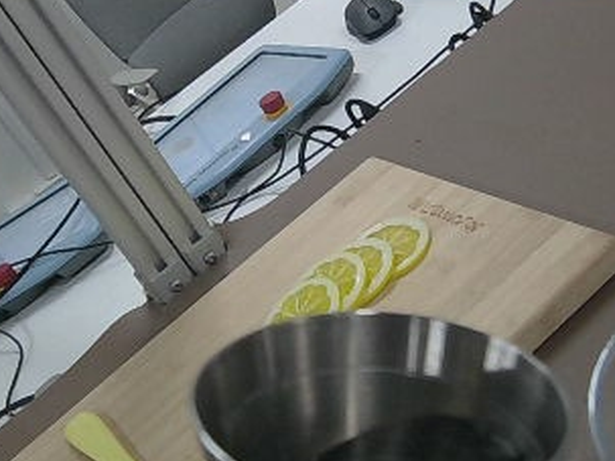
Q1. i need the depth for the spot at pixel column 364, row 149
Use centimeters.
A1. 73.6cm

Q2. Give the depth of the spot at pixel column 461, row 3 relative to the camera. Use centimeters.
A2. 115.3cm

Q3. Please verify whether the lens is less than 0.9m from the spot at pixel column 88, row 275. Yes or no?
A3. no

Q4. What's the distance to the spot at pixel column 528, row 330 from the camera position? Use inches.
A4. 18.4in

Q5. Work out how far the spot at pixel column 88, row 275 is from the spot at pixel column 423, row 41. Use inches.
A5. 18.7in

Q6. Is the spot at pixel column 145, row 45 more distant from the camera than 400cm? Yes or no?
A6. no

